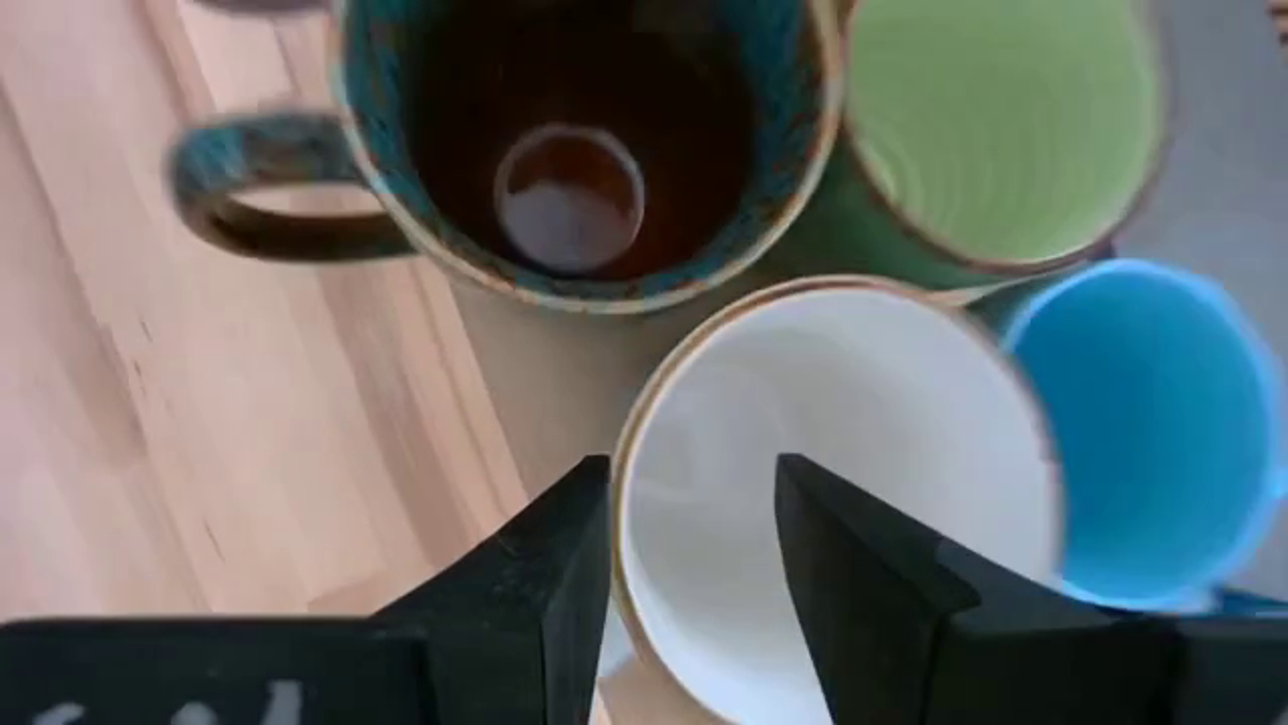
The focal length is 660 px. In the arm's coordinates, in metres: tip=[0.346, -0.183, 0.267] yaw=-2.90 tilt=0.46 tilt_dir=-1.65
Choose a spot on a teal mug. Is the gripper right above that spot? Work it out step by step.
Teal mug: at (292, 148)
Going straight down, the gripper lands at: (586, 431)
Offset right in the image ≈ -0.078 m
Offset up in the image ≈ 0.064 m
Image right, in the arm's axes = (cos(yaw), sin(yaw)) = (cos(-2.90), sin(-2.90)) = (-0.971, -0.239)
Image up, in the arm's axes = (-sin(yaw), cos(yaw)) = (0.239, -0.971)
Move = offset right × image right + offset up × image up = -0.078 × (-0.971, -0.239) + 0.064 × (0.239, -0.971) = (0.091, -0.044) m
New position = tip + move = (0.346, -0.183) + (0.091, -0.044) = (0.437, -0.227) m
Distance to move = √(0.091² + (-0.044)²) = 0.101 m
Lined up (within 0.02 m)? 0.101 ≥ 0.02, so no
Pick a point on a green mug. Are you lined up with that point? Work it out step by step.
Green mug: at (999, 152)
Going straight down, the gripper lands at: (586, 431)
Offset right in the image ≈ 0.096 m
Offset up in the image ≈ 0.082 m
Image right, in the arm's axes = (cos(yaw), sin(yaw)) = (cos(-2.90), sin(-2.90)) = (-0.971, -0.239)
Image up, in the arm's axes = (-sin(yaw), cos(yaw)) = (0.239, -0.971)
Move = offset right × image right + offset up × image up = 0.096 × (-0.971, -0.239) + 0.082 × (0.239, -0.971) = (-0.074, -0.103) m
New position = tip + move = (0.346, -0.183) + (-0.074, -0.103) = (0.272, -0.286) m
Distance to move = √((-0.074)² + (-0.103)²) = 0.127 m
Lined up (within 0.02 m)? 0.127 ≥ 0.02, so no
